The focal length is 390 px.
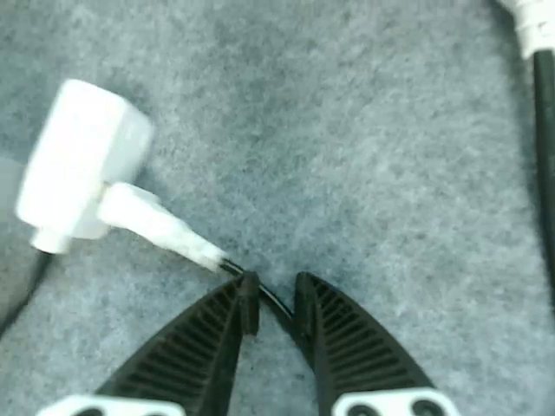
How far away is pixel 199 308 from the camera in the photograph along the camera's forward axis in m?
0.103

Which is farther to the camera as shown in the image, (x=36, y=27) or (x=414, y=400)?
(x=36, y=27)

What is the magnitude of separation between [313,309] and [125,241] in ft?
0.279

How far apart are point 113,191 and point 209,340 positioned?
0.072 metres

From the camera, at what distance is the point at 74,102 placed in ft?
0.452

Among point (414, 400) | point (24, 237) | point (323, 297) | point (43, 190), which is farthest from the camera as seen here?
point (24, 237)

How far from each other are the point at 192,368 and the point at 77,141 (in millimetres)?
92

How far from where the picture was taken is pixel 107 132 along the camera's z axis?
0.449 ft

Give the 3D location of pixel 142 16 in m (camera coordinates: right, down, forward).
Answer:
(-0.060, -0.080, 0.163)

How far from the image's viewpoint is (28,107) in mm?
168

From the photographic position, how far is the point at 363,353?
9.1 centimetres

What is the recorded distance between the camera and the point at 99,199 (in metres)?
0.143

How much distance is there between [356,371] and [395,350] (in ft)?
0.036

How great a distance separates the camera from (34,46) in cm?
17.1

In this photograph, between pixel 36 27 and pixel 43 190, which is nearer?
pixel 43 190

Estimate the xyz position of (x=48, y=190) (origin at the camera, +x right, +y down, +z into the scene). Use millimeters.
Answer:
(-84, -7, 139)

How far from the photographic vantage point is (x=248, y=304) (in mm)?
112

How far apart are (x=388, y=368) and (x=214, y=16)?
0.141 metres

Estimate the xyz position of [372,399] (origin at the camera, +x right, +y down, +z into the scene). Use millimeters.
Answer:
(17, 39, 80)

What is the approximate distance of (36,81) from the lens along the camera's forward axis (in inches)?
6.66

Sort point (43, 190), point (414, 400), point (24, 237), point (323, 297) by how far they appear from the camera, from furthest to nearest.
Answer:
point (24, 237) > point (43, 190) > point (323, 297) > point (414, 400)

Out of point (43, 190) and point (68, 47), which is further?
point (68, 47)
